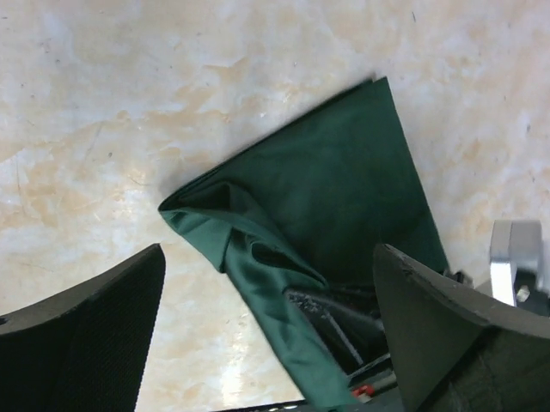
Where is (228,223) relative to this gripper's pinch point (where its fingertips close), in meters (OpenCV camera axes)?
(-0.029, -0.007, 0.102)

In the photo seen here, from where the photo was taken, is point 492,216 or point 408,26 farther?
point 492,216

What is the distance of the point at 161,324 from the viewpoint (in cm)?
29.0

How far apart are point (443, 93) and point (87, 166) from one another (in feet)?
0.843

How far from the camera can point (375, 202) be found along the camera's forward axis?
30.1 cm

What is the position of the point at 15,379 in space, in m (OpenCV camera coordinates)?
(-0.043, 0.029, 0.060)

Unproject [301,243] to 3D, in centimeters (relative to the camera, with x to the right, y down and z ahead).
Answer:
(2.1, 3.0, 29.5)

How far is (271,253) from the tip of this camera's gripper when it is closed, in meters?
0.131

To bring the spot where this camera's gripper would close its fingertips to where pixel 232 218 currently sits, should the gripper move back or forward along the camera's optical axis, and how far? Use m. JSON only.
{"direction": "forward", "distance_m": 0.098}

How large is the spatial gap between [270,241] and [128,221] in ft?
0.322

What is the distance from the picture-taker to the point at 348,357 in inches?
11.04

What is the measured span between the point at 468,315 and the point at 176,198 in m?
0.202

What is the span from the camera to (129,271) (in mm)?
111

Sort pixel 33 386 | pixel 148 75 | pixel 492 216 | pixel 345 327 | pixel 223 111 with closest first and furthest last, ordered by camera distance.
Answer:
1. pixel 33 386
2. pixel 148 75
3. pixel 223 111
4. pixel 345 327
5. pixel 492 216

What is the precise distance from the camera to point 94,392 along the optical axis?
8.8 centimetres

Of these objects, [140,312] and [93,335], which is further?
[140,312]

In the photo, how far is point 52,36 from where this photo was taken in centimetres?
19.3

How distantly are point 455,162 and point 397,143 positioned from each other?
6.6cm

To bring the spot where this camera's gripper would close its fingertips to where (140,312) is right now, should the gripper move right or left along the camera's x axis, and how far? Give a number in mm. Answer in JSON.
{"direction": "left", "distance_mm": 41}

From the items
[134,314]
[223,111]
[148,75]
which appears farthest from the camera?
[223,111]

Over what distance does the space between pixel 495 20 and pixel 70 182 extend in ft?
1.029

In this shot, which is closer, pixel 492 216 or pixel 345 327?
pixel 345 327

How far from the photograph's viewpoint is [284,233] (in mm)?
286

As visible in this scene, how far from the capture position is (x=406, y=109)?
0.278 metres

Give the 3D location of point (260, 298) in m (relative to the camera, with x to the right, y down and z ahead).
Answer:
(-0.012, 0.075, 0.301)

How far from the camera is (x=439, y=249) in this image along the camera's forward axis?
0.335 m

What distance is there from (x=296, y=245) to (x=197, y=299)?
8.8cm
